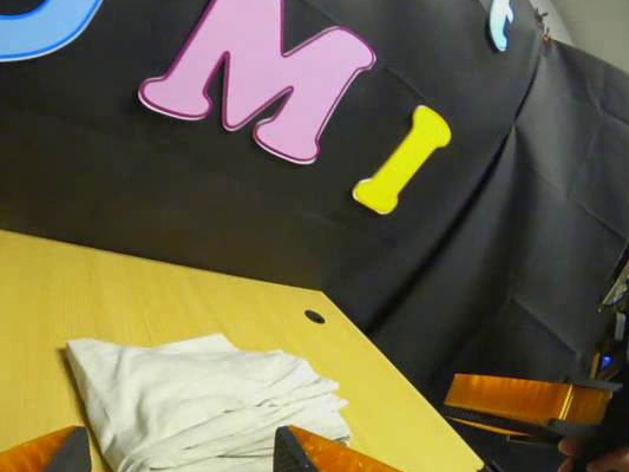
Prompt: Compute the depth of the white trousers at 207,408 in camera coordinates. No need to be exact. Use a full sentence.
Response: From the lens, the white trousers at 207,408 is about 34 cm away.

Prompt: Compute the depth of the point at 122,51 in camera coordinates. No need to be exact. Use a full sentence.
Response: From the lens, the point at 122,51 is about 39 cm away.

Prompt: Compute the depth of the point at 391,155 in camera coordinates. No need to be exact. Use a full sentence.
Response: From the lens, the point at 391,155 is about 76 cm away.

Prompt: Compute the depth of the point at 119,198 in camera coordinates. No need to be exact. Use a full sentence.
Response: From the lens, the point at 119,198 is about 54 cm away.

Prompt: Compute the depth of the point at 58,47 in camera coordinates. No need to be exact. Use a full sentence.
Response: From the lens, the point at 58,47 is about 34 cm away.

Prompt: Compute the depth of the point at 146,139 in camera coordinates. No need to be exact. Use a full sentence.
Response: From the lens, the point at 146,139 is about 50 cm away.

